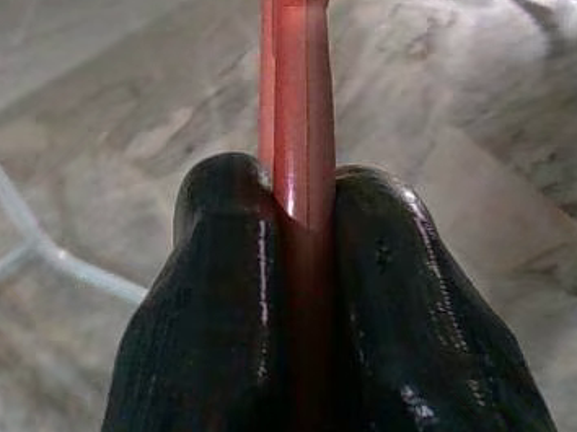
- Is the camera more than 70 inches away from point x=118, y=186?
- No.
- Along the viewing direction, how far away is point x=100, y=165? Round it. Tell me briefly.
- 47 inches.
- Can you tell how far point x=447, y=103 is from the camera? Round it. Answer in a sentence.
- The camera is 51 inches from point x=447, y=103.
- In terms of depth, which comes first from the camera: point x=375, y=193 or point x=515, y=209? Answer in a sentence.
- Pretty sure it's point x=375, y=193.
